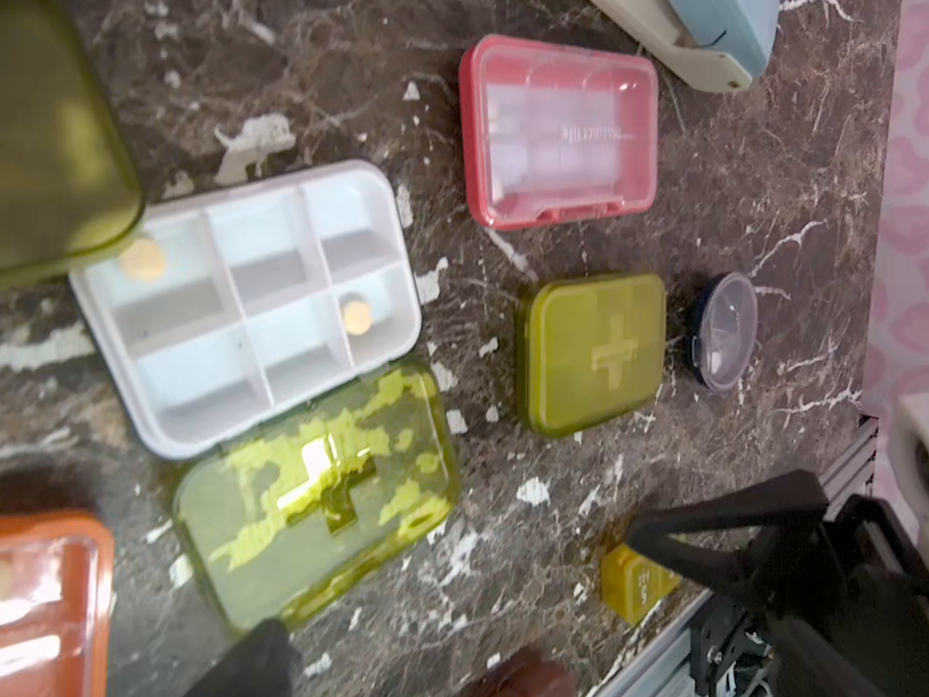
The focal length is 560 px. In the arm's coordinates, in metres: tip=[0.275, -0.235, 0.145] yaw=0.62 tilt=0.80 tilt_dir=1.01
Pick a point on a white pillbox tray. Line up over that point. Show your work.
White pillbox tray: at (225, 340)
Where the gripper would land: (253, 432)
Gap right in the picture ≈ -0.008 m
Gap up in the picture ≈ 0.032 m
Picture right, in the arm's axes = (cos(yaw), sin(yaw)) = (cos(0.62), sin(0.62)) = (0.814, 0.581)
Picture up, in the arm's axes = (-sin(yaw), cos(yaw)) = (-0.581, 0.814)
Move = gap right × picture right + gap up × picture up = -0.008 × (0.814, 0.581) + 0.032 × (-0.581, 0.814) = (-0.025, 0.021) m
Target = tip + move = (0.275, -0.235) + (-0.025, 0.021) = (0.250, -0.214) m
Length of the move = √((-0.025)² + 0.021²) = 0.033 m
Lined up already (within 0.02 m)? 0.033 ≥ 0.02, so no
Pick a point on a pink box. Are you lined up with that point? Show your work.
Pink box: at (561, 109)
Where the gripper would land: (253, 432)
Gap right in the picture ≈ 0.122 m
Gap up in the picture ≈ 0.108 m
Picture right, in the arm's axes = (cos(yaw), sin(yaw)) = (cos(0.62), sin(0.62)) = (0.814, 0.581)
Picture up, in the arm's axes = (-sin(yaw), cos(yaw)) = (-0.581, 0.814)
Move = gap right × picture right + gap up × picture up = 0.122 × (0.814, 0.581) + 0.108 × (-0.581, 0.814) = (0.037, 0.159) m
Target = tip + move = (0.275, -0.235) + (0.037, 0.159) = (0.312, -0.076) m
Length of the move = √(0.037² + 0.159²) = 0.163 m
Lined up (within 0.02 m)? 0.163 ≥ 0.02, so no
